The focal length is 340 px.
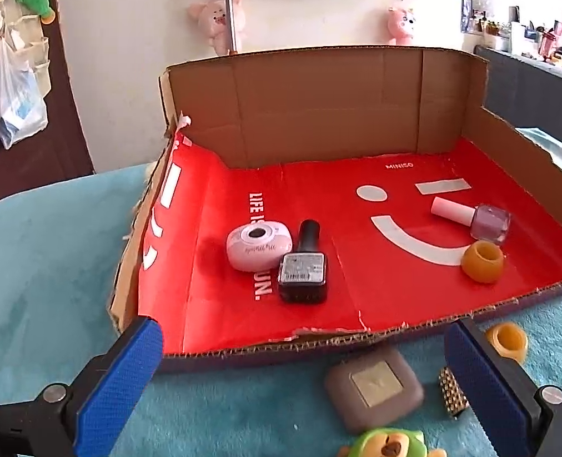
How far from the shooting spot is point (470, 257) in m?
0.241

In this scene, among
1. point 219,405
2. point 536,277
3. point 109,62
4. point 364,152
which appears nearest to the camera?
point 219,405

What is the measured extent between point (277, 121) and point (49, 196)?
0.346m

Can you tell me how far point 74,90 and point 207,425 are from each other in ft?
4.920

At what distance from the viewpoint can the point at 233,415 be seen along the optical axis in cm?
17.9

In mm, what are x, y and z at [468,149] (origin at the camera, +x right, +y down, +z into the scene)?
(235, -99, 378)

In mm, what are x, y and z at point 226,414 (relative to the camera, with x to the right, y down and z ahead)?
(-34, 109, 180)

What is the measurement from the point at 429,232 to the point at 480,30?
1.599 m

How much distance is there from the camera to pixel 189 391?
19.3 centimetres

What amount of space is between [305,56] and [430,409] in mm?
335

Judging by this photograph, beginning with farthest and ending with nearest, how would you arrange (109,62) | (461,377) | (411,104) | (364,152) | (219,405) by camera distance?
(109,62)
(364,152)
(411,104)
(219,405)
(461,377)

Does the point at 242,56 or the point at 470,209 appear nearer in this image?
the point at 470,209

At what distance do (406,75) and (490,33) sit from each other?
56.70 inches

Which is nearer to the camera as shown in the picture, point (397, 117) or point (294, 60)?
point (294, 60)

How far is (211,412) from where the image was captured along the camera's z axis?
0.594ft

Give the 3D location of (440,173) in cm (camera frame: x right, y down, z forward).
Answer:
(19.0, -6.5, 37.4)

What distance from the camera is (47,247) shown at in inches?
12.66

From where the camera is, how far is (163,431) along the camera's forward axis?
0.559ft

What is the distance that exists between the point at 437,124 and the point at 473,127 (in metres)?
0.047

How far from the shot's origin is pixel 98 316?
0.798ft

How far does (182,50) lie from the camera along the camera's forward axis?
3.908 feet

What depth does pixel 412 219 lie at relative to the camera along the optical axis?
30.8cm

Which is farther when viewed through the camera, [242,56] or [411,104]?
[411,104]
